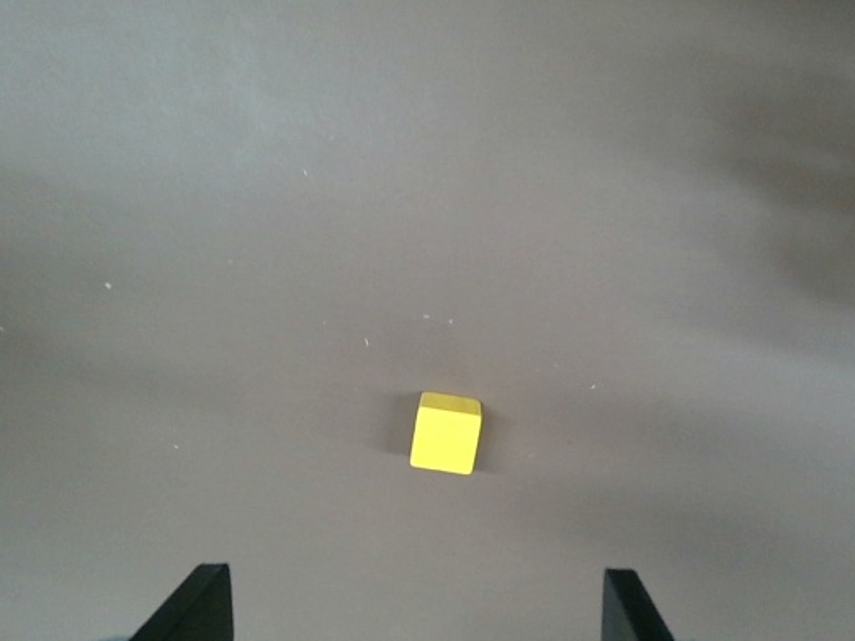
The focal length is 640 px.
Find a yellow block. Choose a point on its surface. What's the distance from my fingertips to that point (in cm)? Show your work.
Where the fingertips would meet: at (423, 584), depth ≈ 16.4 cm
Yellow block: at (448, 424), depth ≈ 48.5 cm
Ahead = object depth − fingertip depth = 48.5 − 16.4 = 32.1 cm
Right of the fingertips ≈ -0.2 cm
Down from the fingertips ≈ -0.6 cm
Straight-line distance = √(ahead² + right² + down²) = √(32.1² + (-0.2)² + (-0.6)²) = 32.1 cm
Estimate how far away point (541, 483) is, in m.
0.545
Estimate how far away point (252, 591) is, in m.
0.571
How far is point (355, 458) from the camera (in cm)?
54.4
